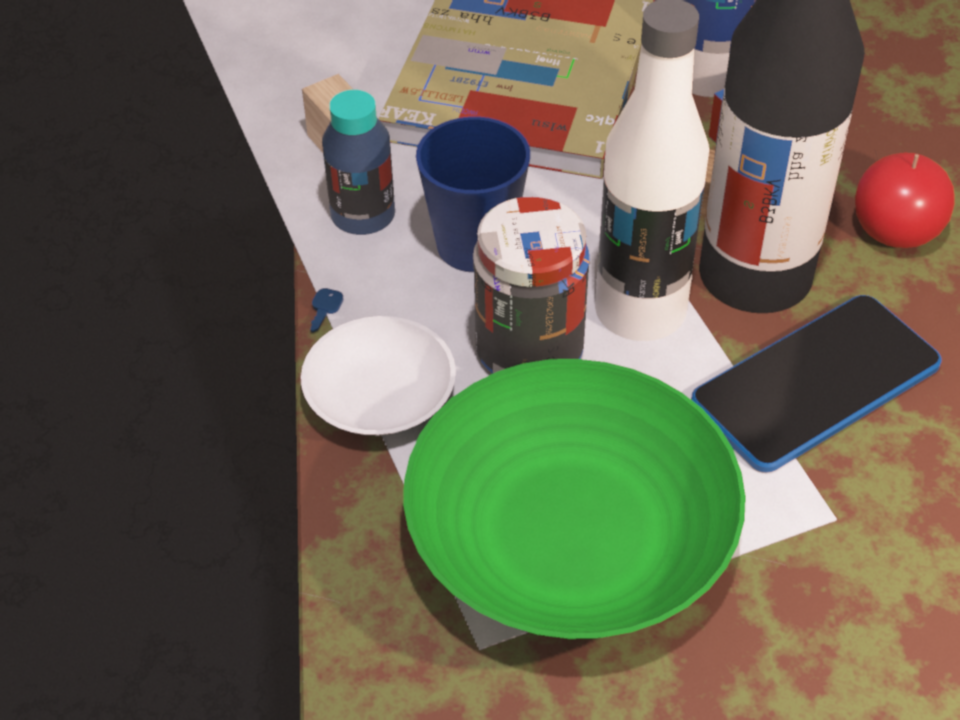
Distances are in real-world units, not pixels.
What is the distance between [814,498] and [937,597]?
89mm

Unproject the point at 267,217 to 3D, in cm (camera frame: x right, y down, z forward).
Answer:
(-29.3, -19.6, 206.0)

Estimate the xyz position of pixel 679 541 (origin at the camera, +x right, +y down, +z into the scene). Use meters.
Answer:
(0.113, 0.103, 0.848)

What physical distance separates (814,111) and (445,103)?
0.323 metres

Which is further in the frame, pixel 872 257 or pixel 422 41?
pixel 422 41

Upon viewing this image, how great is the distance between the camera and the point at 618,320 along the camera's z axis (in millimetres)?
953

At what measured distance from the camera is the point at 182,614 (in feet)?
5.417

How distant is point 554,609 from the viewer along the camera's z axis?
82.2cm

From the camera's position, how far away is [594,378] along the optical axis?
898mm

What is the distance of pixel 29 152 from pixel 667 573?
157.5cm

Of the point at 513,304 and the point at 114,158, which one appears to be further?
the point at 114,158

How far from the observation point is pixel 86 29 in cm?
234.0

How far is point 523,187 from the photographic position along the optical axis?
961mm

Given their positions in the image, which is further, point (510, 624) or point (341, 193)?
point (341, 193)

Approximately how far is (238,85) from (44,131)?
1.151 meters

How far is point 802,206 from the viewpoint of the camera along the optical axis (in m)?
0.906

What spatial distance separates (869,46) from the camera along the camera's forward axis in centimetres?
115.6
